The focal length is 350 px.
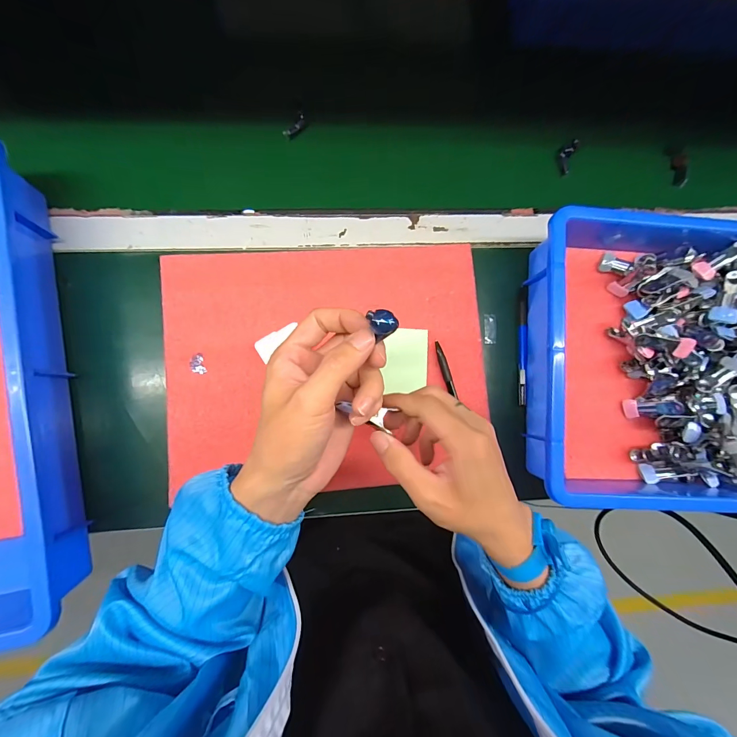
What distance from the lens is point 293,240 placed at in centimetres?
40.7

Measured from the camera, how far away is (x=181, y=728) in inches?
8.39

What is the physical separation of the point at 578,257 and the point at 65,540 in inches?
23.47

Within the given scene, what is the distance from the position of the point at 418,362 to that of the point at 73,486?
0.373 m

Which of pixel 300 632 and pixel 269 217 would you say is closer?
pixel 300 632

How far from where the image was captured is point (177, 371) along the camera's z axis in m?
0.374

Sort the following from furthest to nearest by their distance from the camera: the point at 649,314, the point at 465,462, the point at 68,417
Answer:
1. the point at 649,314
2. the point at 68,417
3. the point at 465,462

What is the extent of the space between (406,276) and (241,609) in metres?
0.359

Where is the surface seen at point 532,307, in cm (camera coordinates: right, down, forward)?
(19.2, -7.2, 41.3)

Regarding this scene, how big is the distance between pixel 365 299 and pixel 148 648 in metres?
0.357

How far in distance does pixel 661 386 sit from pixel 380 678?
391 millimetres

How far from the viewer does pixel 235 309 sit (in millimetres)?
387

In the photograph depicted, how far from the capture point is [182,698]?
0.716 feet

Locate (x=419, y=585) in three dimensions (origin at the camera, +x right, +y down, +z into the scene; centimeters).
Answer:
(5.5, 23.4, 38.0)

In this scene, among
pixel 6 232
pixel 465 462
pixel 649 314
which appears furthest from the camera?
pixel 649 314

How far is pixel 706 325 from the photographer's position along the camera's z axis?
0.380 meters

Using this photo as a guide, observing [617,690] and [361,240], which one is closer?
[617,690]

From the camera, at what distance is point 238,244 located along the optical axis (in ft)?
1.321

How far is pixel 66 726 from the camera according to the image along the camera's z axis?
210 millimetres

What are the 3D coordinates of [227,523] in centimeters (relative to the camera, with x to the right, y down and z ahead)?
(-9.6, 10.5, 24.0)

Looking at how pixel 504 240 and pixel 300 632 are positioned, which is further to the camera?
pixel 504 240

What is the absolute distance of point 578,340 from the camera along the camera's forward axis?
412 millimetres

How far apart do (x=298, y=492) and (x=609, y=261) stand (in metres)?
0.417
